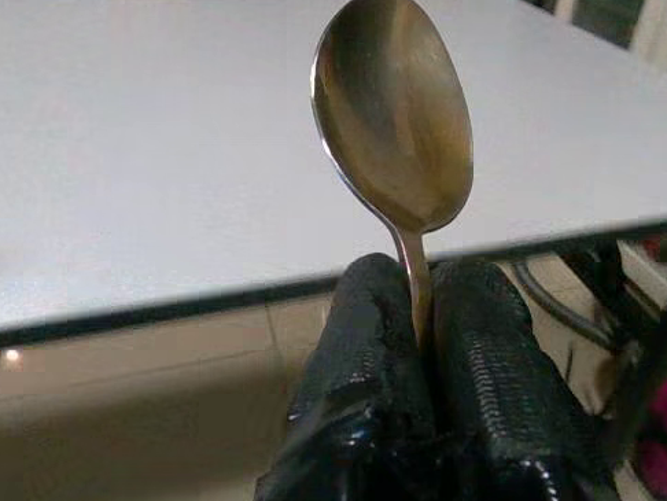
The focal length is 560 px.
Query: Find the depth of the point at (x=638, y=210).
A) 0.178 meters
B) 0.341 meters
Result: B
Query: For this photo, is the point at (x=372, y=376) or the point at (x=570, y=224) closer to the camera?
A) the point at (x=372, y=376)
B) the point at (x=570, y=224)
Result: A
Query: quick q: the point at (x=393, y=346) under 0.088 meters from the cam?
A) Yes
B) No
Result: A
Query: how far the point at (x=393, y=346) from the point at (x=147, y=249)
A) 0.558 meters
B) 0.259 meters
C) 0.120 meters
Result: B
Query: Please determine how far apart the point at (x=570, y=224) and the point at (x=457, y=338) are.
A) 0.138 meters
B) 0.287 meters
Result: B
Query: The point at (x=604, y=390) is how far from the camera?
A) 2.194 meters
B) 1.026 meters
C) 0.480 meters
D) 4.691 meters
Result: B
